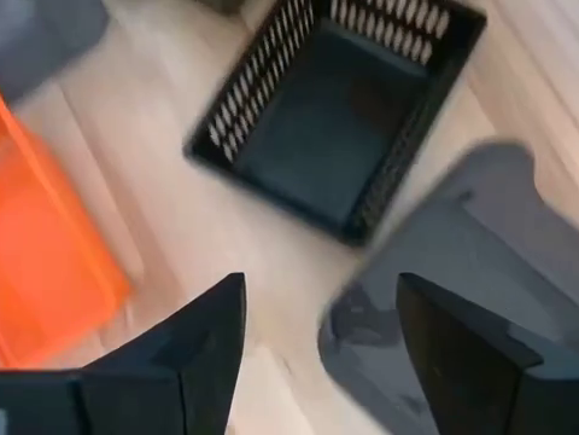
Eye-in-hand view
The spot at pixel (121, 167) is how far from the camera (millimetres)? 268
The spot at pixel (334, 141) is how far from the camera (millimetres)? 264
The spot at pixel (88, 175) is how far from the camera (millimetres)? 268
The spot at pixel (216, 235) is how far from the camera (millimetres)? 258
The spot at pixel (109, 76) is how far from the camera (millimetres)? 279
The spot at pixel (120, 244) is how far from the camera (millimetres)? 259
